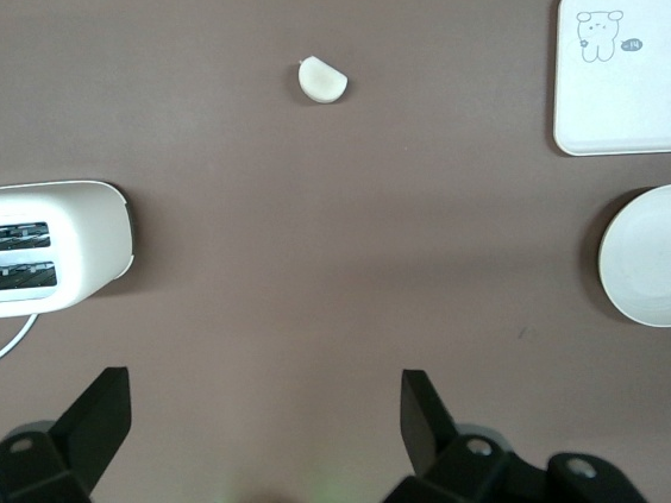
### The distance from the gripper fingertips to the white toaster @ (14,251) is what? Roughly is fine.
43 centimetres

